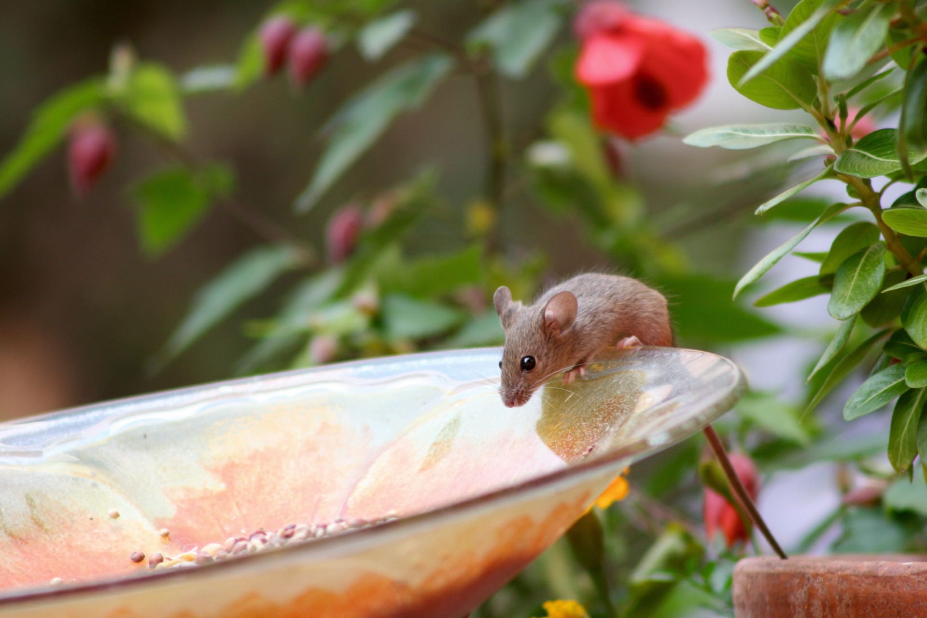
Compare the depth of the mouse @ (576, 328) and the red flower bud @ (636, 68). Which is farther? Answer in a sentence.
=> Comparing the mouse @ (576, 328) with the red flower bud @ (636, 68), the object at greater depth is the red flower bud.
What distance separates the green leaf @ (372, 119) from the red flower bud @ (636, 68)? Use inches. Answer in a sentence.
=> distance from the green leaf @ (372, 119) to the red flower bud @ (636, 68) is roughly 5.2 inches
From the camera, how far is pixel (527, 389)? Use inches. Answer in a sentence.
=> Seen from the camera, pixel (527, 389) lies at a depth of 16.8 inches.
What's the length of the vector from the mouse @ (576, 328) to pixel (366, 482)? Use inches. Answer in a sentence.
=> The real-world distance between the mouse @ (576, 328) and pixel (366, 482) is approximately 3.4 inches.
